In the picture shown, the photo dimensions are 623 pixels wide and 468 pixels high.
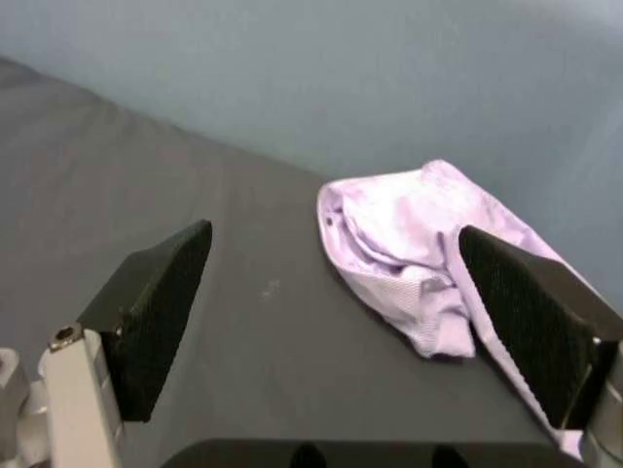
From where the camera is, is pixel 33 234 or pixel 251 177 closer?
pixel 33 234

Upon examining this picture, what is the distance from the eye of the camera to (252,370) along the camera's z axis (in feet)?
1.172

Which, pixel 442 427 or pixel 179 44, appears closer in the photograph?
pixel 442 427

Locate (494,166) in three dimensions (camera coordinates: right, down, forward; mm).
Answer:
(393, -108, 669)

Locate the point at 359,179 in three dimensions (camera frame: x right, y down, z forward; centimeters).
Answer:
(8.4, -6.7, 52.7)

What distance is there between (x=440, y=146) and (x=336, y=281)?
0.348 m

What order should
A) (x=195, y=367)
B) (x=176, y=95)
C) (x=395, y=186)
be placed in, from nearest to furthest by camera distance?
(x=195, y=367) → (x=395, y=186) → (x=176, y=95)

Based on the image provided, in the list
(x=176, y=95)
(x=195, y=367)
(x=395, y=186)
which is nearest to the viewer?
(x=195, y=367)

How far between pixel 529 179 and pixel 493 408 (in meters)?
0.446

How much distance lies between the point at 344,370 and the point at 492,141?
0.494 m

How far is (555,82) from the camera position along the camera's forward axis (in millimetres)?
579

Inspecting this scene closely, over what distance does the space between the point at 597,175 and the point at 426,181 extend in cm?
39.8

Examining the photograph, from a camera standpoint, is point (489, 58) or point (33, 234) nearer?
point (33, 234)

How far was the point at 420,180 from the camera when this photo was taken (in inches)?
19.53

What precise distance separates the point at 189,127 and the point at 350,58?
1.130 ft

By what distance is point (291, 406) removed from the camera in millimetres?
344

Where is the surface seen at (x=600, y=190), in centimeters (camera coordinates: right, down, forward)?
(55.7, -6.2, 60.1)

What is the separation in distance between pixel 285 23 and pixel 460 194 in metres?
0.364

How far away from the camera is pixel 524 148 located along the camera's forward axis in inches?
25.40

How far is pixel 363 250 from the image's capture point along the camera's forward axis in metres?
0.460

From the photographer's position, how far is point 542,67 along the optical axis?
0.567 metres

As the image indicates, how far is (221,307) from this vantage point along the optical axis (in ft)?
1.295

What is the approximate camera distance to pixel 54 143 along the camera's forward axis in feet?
1.563
